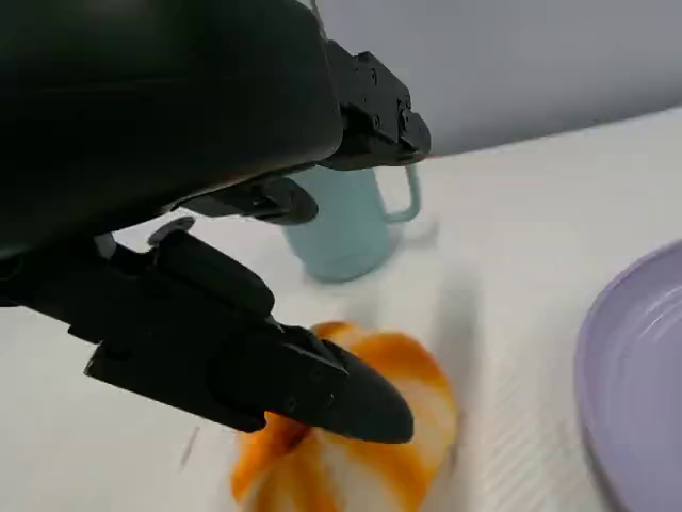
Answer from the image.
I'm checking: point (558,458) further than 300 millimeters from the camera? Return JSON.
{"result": false}
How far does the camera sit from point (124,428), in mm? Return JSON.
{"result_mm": 255}
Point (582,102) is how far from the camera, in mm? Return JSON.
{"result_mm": 391}
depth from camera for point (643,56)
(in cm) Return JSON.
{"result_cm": 36.0}
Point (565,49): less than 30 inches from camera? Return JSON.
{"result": true}
